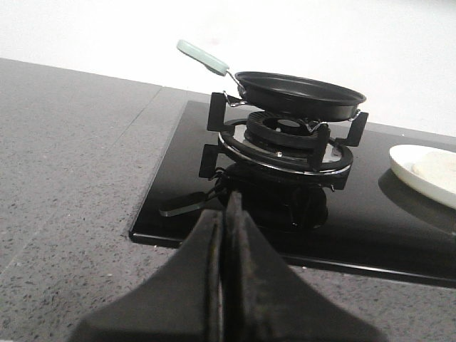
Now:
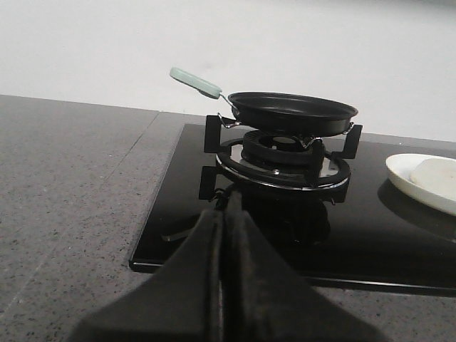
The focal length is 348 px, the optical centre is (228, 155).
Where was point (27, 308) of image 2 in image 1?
[24, 272]
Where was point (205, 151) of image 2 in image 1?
[208, 129]
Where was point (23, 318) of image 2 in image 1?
[21, 281]
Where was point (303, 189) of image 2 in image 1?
[305, 173]
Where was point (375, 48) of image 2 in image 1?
[386, 36]
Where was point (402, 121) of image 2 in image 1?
[407, 113]
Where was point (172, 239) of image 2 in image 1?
[170, 214]
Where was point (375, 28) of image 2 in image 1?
[388, 15]
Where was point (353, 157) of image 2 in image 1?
[356, 144]
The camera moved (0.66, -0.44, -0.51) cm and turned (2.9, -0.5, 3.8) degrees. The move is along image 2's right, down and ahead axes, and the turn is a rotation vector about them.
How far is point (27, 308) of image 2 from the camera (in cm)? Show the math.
Match in image 1: (24, 272)
Lens distortion: small
With the camera's turn undone = (24, 272) rotated by (-2.9, 0.5, -3.8) degrees = (33, 305)
Disparity in x = 33 - 27 = 6 px, too small to triangulate
Depth by eye ≈ 20.4 cm
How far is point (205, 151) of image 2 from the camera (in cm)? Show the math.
Match in image 1: (208, 129)
Lens distortion: small
With the camera's turn undone = (208, 129) rotated by (-2.9, 0.5, -3.8) degrees = (210, 148)
Disparity in x = 210 - 205 = 5 px, too small to triangulate
Depth by eye ≈ 44.7 cm
